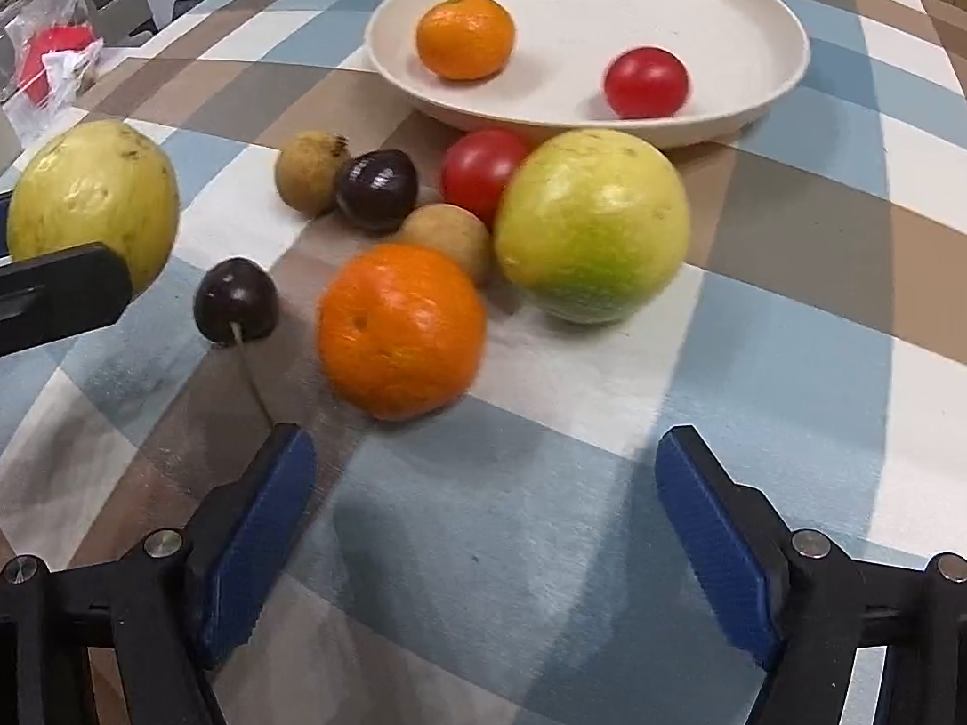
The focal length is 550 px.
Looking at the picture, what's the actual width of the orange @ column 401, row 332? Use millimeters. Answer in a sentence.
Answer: The width across the orange @ column 401, row 332 works out to 43 mm.
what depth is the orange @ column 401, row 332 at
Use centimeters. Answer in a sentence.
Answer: The estimated depth of the orange @ column 401, row 332 from the camera is 12.5 cm.
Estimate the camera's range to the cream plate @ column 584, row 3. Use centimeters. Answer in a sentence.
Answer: The camera sees the cream plate @ column 584, row 3 at a depth of 28.3 cm.
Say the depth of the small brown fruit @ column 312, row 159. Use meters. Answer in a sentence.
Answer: Measured from the camera, the small brown fruit @ column 312, row 159 is 0.187 m away.
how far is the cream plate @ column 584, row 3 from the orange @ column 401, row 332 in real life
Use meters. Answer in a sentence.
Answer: The cream plate @ column 584, row 3 lies at a distance from the orange @ column 401, row 332 of about 0.250 m.
